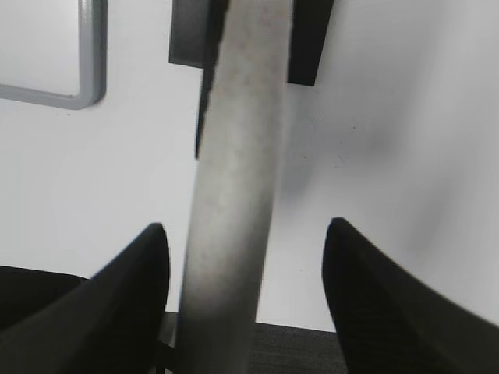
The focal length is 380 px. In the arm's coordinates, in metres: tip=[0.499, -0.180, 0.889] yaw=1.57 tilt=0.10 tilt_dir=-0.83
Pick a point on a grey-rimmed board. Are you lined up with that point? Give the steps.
Grey-rimmed board: pixel (96, 75)
Going straight down, the gripper lands at: (247, 252)
Gap right in the picture ≈ -0.084 m
Gap up in the picture ≈ 0.029 m
Picture right, in the arm's axes = (cos(yaw), sin(yaw)) = (cos(1.57), sin(1.57)) = (0.001, 1.000)
Picture up, in the arm's axes = (-sin(yaw), cos(yaw)) = (-1.000, 0.001)
Move = gap right · picture right + gap up · picture up = -0.084 · (0.001, 1.000) + 0.029 · (-1.000, 0.001) = (-0.029, -0.084) m
New position = tip + move = (0.499, -0.180) + (-0.029, -0.084) = (0.470, -0.264) m
Length of the move = √((-0.029)² + (-0.084)²) = 0.089 m
Lined up (within 0.02 m)? 0.089 ≥ 0.02, so no
